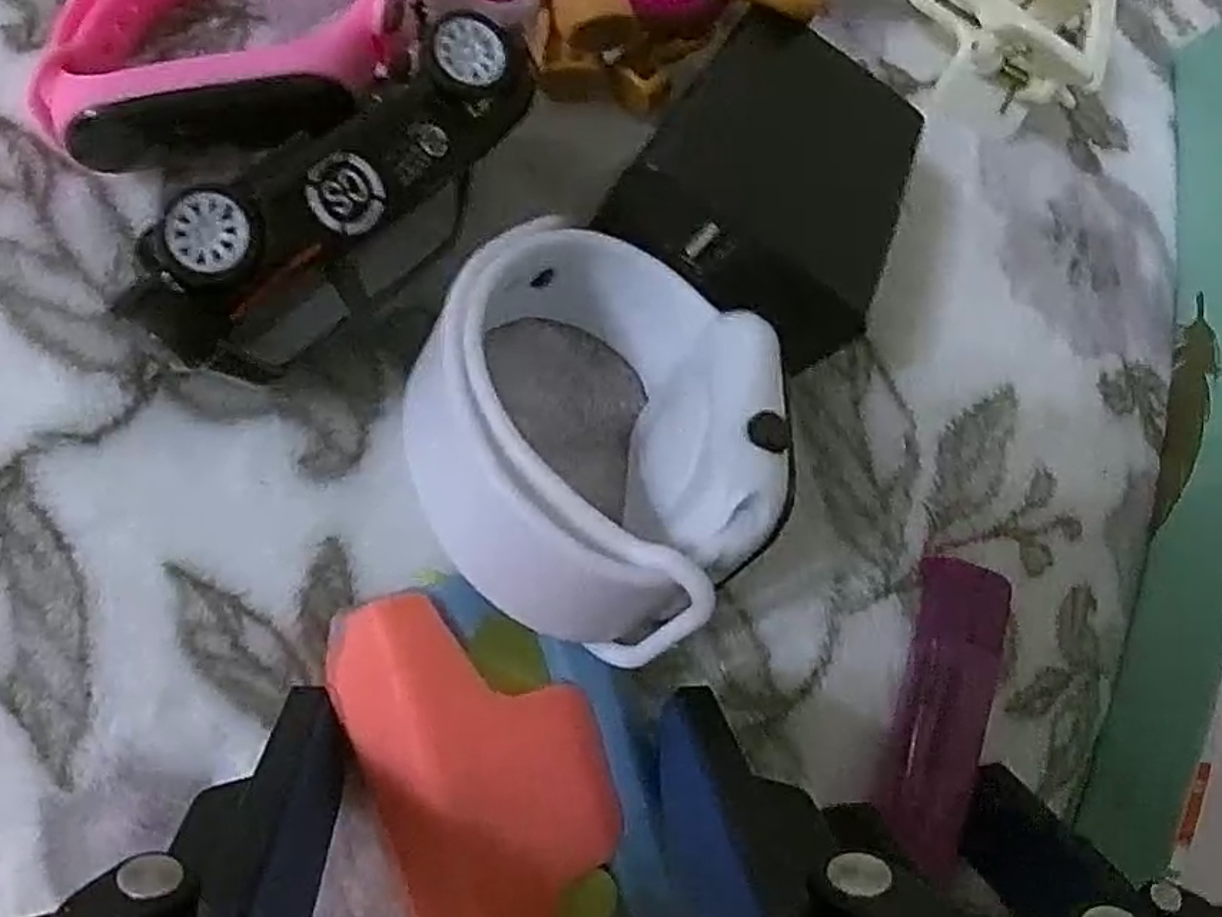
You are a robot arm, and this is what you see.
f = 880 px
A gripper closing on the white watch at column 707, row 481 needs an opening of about 49 mm.
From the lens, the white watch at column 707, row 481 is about 108 mm away.
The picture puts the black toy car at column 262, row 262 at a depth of 103 mm.
